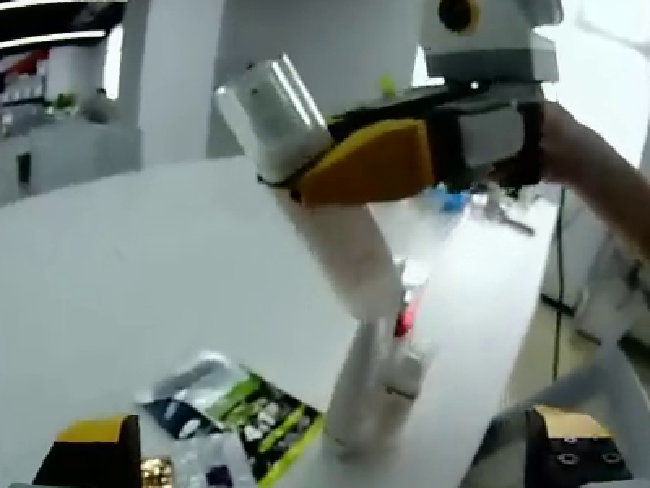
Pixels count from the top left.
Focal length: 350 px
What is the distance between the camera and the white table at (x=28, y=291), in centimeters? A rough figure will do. 39 centimeters
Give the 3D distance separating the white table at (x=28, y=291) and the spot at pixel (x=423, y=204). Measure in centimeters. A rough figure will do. 103 centimeters
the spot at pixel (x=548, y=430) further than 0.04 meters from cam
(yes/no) yes
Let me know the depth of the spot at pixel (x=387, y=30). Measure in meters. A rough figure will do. 2.22 meters
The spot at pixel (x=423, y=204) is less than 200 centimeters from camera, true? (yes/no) yes
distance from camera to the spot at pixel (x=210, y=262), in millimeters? 547 millimeters
